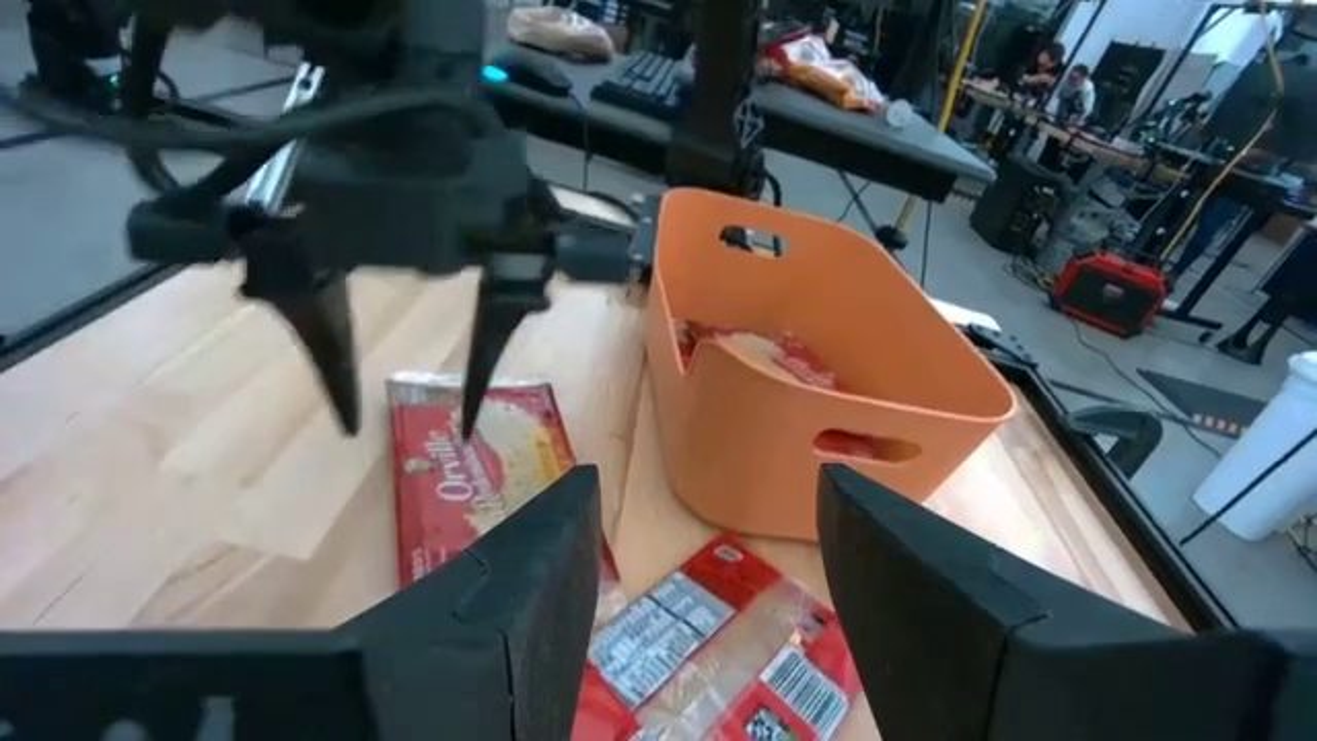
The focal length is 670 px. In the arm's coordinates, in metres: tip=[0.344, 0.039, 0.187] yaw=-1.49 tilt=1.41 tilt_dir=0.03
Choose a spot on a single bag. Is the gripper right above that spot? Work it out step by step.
Single bag: at (480, 501)
Spot straight below the gripper: below the picture
Error right in the picture ≈ -0.054 m
Error up in the picture ≈ 0.193 m
Picture right, in the arm's axes = (cos(yaw), sin(yaw)) = (cos(-1.49), sin(-1.49)) = (0.081, -0.997)
Picture up, in the arm's axes = (-sin(yaw), cos(yaw)) = (0.997, 0.081)
Move = error right * picture right + error up * picture up = -0.054 * (0.081, -0.997) + 0.193 * (0.997, 0.081) = (0.188, 0.069) m
Target = tip + move = (0.344, 0.039) + (0.188, 0.069) = (0.532, 0.108) m
Distance to move = sqrt(0.188^2 + 0.069^2) = 0.200 m
Lined up (within 0.02 m)? 0.200 >= 0.02, so no
